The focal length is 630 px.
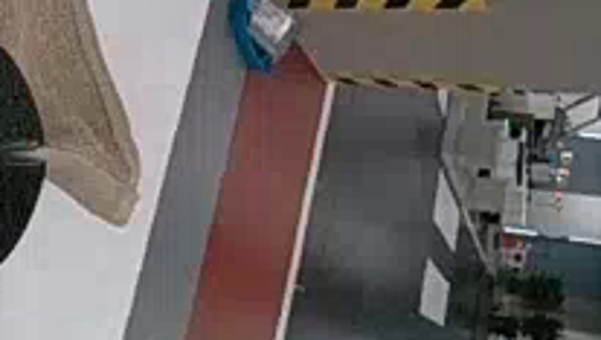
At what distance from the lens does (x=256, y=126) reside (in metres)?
2.45

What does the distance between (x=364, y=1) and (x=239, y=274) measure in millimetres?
1129

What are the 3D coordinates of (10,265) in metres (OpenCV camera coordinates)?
(-0.152, 0.050, 0.321)

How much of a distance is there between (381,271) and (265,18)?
294.1 cm

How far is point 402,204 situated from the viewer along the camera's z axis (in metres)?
5.14

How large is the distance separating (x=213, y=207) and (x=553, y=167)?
9919mm

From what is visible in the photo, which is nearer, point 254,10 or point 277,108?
point 254,10

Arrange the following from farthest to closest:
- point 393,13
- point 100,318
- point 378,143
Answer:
1. point 378,143
2. point 393,13
3. point 100,318

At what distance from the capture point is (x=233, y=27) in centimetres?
216.1

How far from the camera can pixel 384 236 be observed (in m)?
4.75

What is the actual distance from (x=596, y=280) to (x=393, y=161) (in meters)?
10.66

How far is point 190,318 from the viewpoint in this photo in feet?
6.96

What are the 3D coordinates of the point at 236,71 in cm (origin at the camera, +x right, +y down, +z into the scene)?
(-23.3, -35.5, 224.3)

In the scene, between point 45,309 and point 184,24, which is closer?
point 45,309

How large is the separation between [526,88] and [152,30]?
8.296 ft

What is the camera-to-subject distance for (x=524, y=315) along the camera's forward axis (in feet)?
45.89

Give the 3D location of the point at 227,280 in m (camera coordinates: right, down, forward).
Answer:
(-0.276, 0.412, 2.364)

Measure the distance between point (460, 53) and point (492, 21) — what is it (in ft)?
0.92

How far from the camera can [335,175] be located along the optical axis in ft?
11.37

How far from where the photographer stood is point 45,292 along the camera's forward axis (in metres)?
0.35

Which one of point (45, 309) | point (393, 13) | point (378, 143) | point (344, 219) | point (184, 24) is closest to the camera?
point (45, 309)

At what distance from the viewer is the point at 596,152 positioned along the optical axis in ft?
41.00

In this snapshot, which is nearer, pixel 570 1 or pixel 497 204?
pixel 570 1
